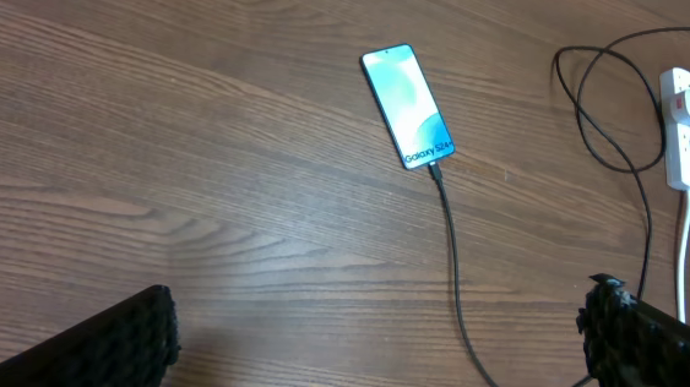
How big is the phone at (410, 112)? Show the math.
Actual span ≈ 15.5 cm
Opposite edges: (384, 49), (431, 160)
Apparent span = √((431 - 384)² + (160 - 49)²) = 121 px
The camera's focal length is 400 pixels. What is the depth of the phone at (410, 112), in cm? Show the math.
Distance from the camera = focal length × actual span / apparent span = 400 × 15.5 / 121 = 51.2 cm
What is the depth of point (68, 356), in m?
0.066
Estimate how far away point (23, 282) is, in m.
0.351
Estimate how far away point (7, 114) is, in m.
0.375
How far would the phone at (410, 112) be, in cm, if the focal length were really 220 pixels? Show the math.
Distance from the camera = focal length × actual span / apparent span = 220 × 15.5 / 121 = 28.2 cm
